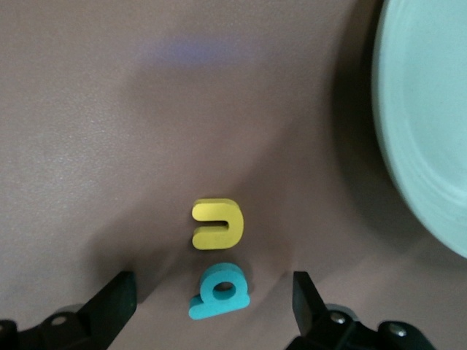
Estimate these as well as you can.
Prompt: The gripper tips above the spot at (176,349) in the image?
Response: Yes.

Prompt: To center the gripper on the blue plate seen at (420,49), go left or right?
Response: The blue plate seen at (420,49)? right.

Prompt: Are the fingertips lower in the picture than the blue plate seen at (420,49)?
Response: Yes.

